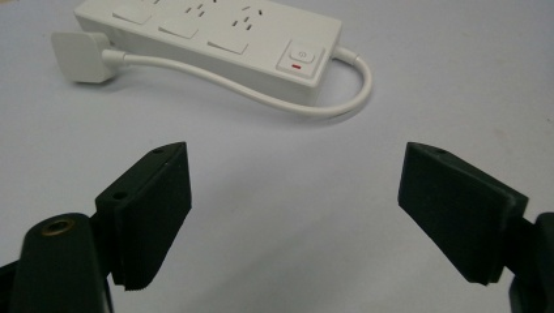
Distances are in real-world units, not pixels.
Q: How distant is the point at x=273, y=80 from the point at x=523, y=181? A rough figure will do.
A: 19 centimetres
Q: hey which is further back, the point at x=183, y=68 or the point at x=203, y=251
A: The point at x=183, y=68
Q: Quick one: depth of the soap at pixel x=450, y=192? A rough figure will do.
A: Can't see any soap
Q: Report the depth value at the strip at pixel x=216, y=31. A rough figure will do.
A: 23 centimetres
